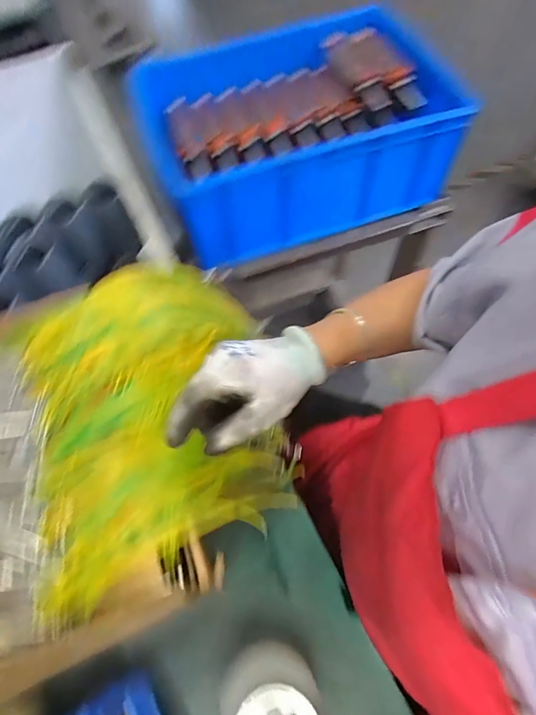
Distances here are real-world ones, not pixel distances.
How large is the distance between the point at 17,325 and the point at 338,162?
0.508 meters

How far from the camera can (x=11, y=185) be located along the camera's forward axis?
0.934 meters

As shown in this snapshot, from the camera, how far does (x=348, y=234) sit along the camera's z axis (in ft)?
2.352

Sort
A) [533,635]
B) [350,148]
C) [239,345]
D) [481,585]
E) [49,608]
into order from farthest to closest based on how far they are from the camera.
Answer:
[350,148]
[49,608]
[239,345]
[481,585]
[533,635]

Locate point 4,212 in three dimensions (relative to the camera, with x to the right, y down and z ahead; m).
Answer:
(-0.641, -0.349, 0.961)

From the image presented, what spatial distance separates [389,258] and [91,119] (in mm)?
989

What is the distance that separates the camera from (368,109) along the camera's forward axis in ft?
2.125

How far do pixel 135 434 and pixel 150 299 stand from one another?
0.581 feet

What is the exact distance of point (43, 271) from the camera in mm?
677

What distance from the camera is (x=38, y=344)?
0.427 meters

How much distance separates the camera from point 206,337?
1.506ft

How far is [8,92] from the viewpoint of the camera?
0.828 metres

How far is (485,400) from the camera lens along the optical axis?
217 mm

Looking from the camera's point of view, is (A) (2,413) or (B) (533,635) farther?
(A) (2,413)

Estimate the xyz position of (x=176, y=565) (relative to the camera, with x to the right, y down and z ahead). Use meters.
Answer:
(-0.085, 0.194, 0.338)

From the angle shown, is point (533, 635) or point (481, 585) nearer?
point (533, 635)

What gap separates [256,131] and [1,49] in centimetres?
153.4

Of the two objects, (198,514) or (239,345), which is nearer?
(239,345)

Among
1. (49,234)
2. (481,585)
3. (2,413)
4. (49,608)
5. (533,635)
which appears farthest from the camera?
(49,234)

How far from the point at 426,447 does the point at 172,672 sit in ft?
1.181

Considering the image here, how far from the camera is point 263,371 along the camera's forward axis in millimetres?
297

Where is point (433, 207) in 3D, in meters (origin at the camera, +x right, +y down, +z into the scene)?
(0.307, -0.274, 0.714)

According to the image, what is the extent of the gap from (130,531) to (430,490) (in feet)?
0.882
